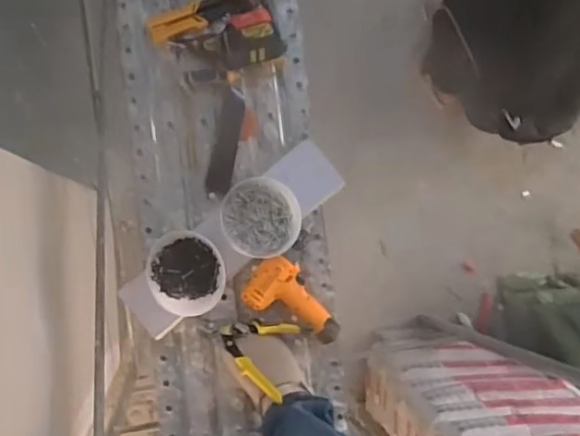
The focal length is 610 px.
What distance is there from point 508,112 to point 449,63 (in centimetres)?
36.0

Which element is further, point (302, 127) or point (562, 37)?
point (562, 37)

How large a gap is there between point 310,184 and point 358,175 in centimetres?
142.0

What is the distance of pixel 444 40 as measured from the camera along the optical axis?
2.466m

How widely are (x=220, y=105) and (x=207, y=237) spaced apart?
270mm

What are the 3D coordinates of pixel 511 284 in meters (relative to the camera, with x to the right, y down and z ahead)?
(0.891, 0.269, 2.624)

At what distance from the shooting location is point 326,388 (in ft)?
4.129

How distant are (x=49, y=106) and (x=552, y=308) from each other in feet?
6.642

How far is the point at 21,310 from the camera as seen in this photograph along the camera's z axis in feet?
3.071

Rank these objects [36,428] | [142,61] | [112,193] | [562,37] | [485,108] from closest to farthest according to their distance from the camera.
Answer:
[36,428]
[142,61]
[112,193]
[562,37]
[485,108]

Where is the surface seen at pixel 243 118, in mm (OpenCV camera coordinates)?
(-95, -200, 1222)

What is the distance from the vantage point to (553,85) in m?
2.195

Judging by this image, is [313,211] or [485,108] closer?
[313,211]

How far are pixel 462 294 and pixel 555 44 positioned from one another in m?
1.020

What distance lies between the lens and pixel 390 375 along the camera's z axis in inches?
86.63

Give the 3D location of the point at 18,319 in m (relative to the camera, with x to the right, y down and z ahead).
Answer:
(-0.429, 0.161, 0.916)

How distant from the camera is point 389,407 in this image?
2199 mm

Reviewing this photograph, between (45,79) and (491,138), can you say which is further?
(491,138)

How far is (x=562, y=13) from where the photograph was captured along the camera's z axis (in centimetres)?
207.1

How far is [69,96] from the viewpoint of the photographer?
2.352 m

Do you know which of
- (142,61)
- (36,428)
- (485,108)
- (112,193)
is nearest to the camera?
(36,428)

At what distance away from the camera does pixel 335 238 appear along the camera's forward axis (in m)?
2.663

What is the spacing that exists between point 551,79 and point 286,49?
4.240 feet
